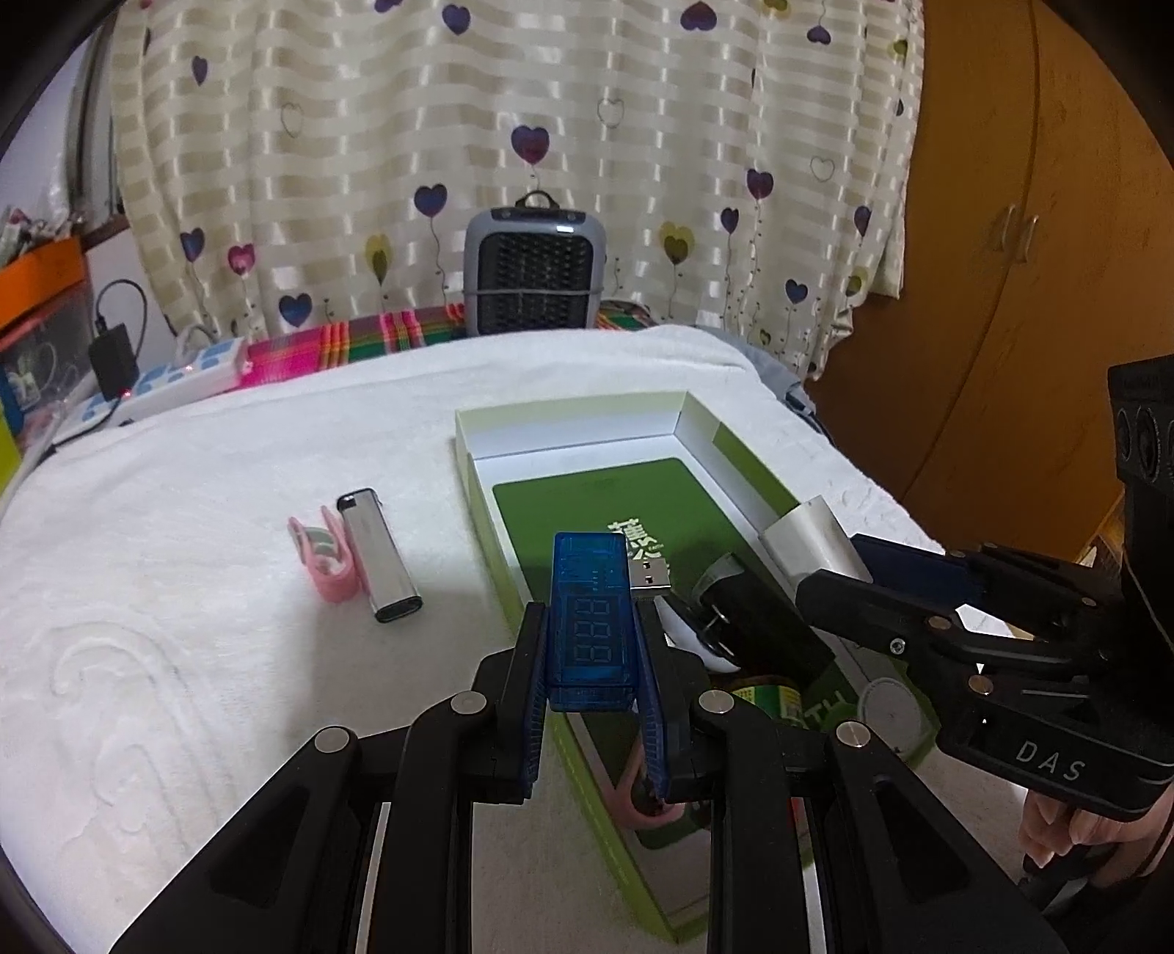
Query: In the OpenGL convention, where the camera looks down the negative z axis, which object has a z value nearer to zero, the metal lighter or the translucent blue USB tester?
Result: the translucent blue USB tester
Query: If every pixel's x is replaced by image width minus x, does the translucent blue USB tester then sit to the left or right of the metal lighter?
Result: left
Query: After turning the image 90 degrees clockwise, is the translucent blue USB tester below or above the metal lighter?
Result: below
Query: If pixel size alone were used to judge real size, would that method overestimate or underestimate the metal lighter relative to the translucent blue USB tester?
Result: underestimate
